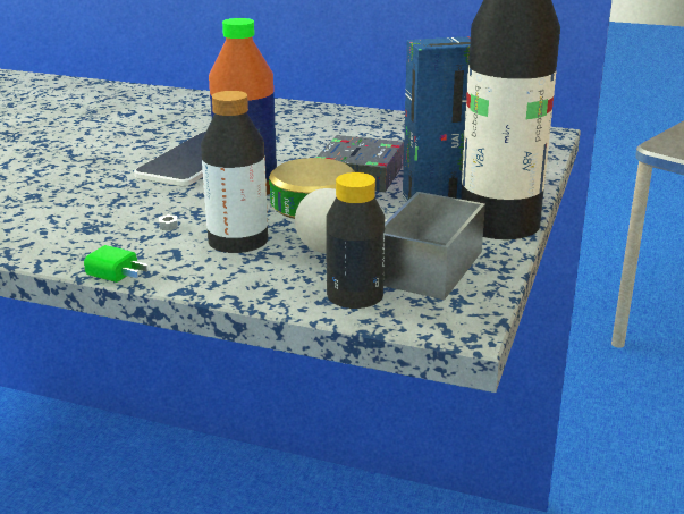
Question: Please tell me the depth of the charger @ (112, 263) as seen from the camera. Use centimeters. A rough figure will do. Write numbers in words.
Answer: Seventy-four centimetres

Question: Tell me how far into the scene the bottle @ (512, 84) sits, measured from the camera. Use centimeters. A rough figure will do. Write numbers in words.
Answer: Seventy-five centimetres

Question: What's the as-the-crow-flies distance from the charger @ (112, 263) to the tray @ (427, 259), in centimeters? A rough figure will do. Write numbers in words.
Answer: Twenty-six centimetres

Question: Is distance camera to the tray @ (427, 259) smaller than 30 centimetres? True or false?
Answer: False

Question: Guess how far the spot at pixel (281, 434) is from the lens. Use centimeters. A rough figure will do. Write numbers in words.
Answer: One hundred sixty-five centimetres

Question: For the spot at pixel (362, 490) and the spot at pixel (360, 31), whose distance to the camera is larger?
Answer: The spot at pixel (362, 490)

